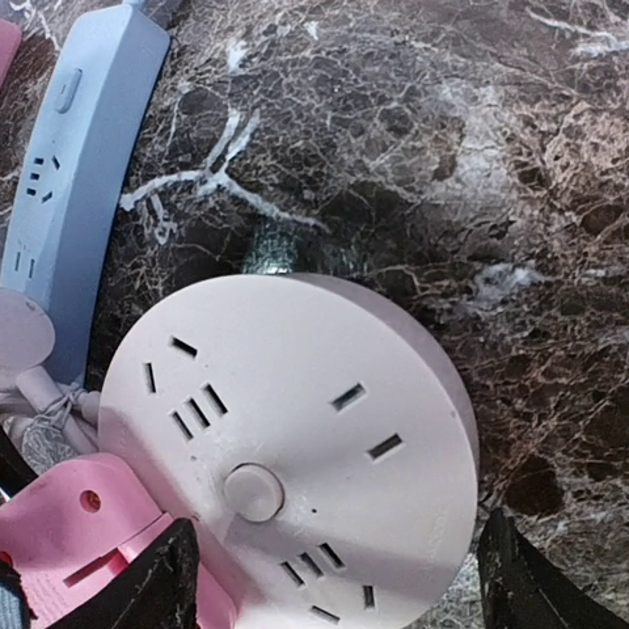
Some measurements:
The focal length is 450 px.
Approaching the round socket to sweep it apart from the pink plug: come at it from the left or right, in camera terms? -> left
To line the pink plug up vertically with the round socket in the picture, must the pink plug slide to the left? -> no
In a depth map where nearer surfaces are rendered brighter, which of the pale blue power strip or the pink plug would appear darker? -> the pale blue power strip
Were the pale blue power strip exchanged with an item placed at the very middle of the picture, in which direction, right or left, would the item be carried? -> left
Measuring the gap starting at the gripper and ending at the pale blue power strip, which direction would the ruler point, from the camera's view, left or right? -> left
